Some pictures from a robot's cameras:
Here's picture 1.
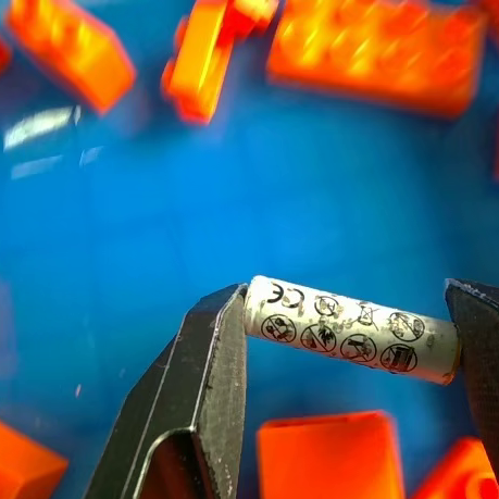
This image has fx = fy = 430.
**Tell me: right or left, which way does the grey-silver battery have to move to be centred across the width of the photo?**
Left.

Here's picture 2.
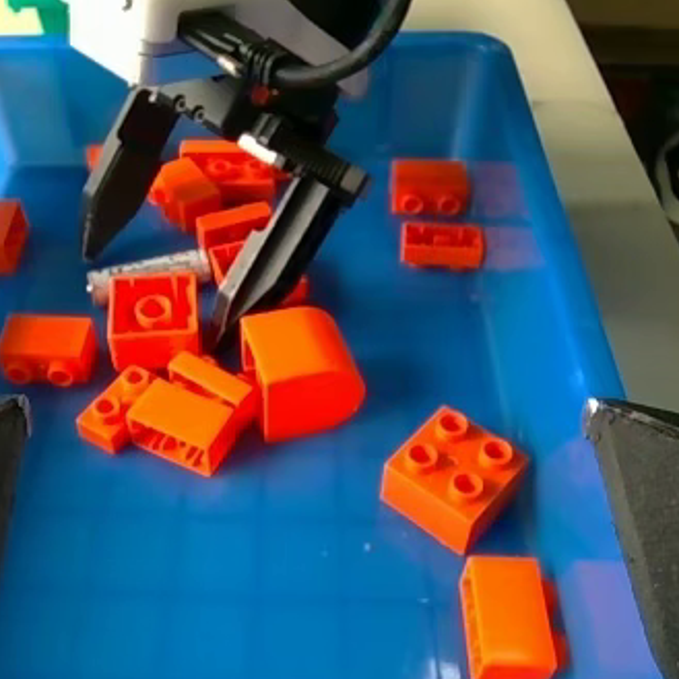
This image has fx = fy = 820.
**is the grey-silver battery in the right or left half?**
Left.

